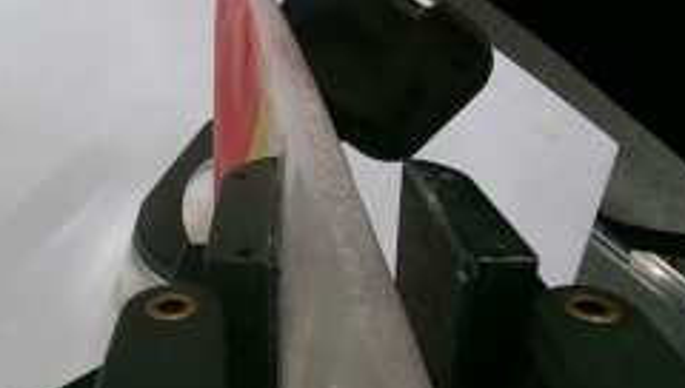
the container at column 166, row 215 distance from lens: 21.6 cm
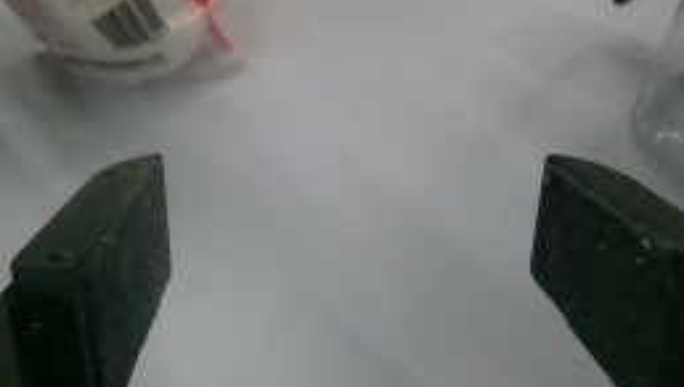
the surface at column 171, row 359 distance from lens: 19.3 cm
